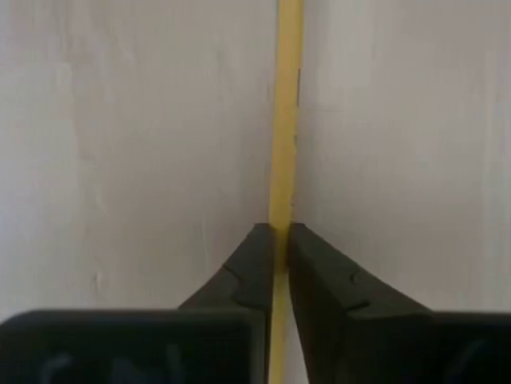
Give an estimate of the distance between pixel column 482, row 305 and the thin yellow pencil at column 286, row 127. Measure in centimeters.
~7.2cm.
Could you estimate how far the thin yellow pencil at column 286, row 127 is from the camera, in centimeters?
~9.2cm.
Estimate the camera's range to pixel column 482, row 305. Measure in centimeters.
~9.6cm.
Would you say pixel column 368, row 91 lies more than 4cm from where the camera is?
Yes.
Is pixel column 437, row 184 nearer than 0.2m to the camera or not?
Yes.
